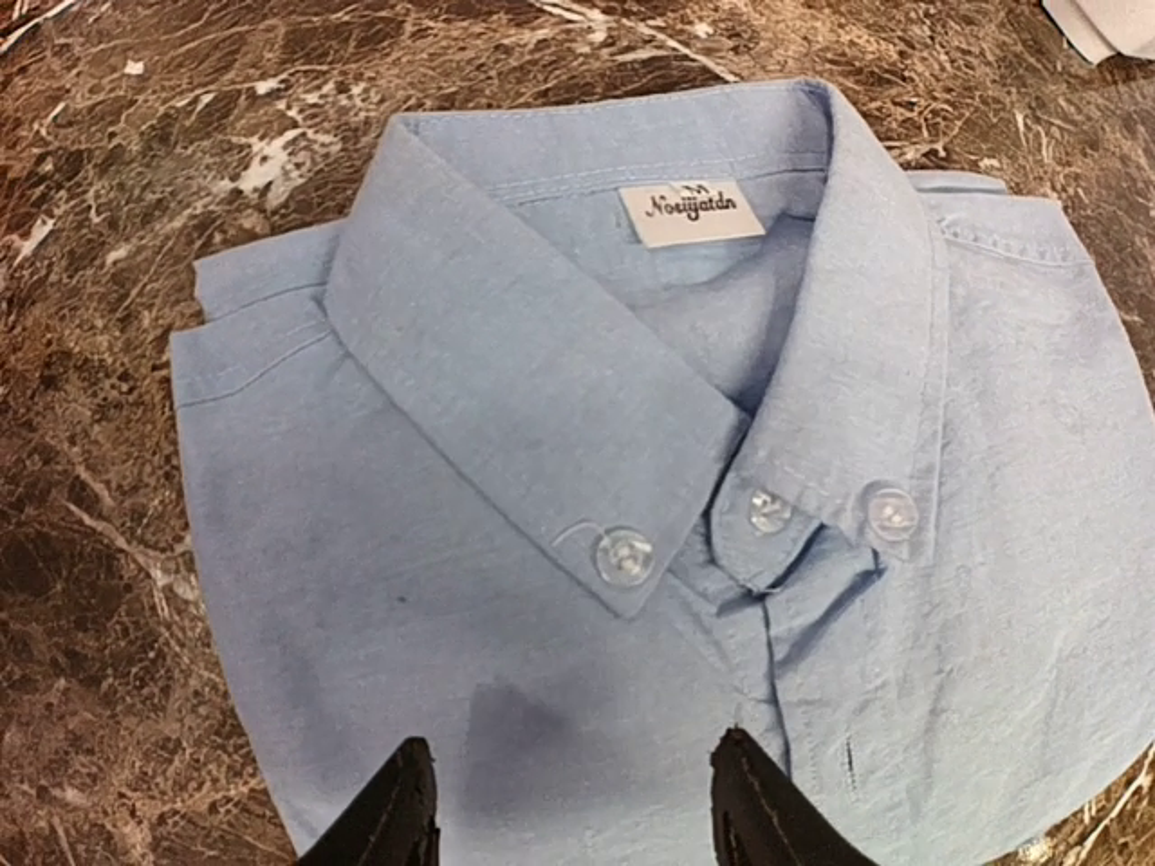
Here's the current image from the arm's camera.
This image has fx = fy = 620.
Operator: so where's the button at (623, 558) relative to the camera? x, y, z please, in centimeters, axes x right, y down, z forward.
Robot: (1.2, 2.5, 12.3)
